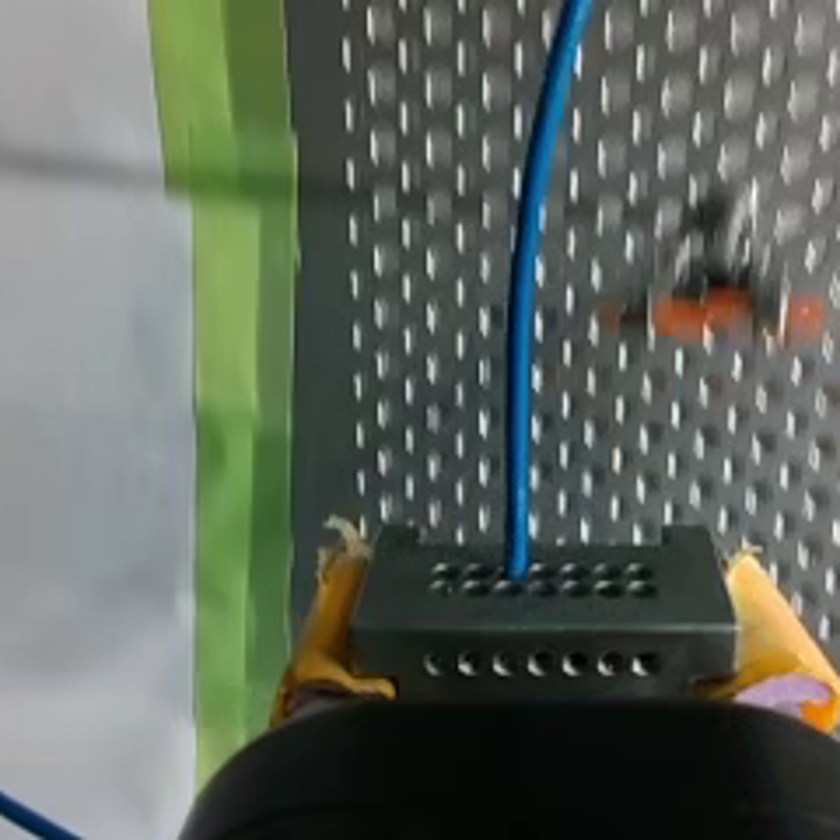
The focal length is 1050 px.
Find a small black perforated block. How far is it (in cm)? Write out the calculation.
Location: (610, 628)
Endpoints: (358, 612), (729, 612)
Size in pixels = 729 - 358 = 371 px
Physical size ≈ 4.3 cm
Distance from the camera = focal length · physical size / size in pixels = 1050 · 4.3 / 371 = 12.2 cm
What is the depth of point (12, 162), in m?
0.40
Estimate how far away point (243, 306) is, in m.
0.40
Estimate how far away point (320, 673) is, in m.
0.12
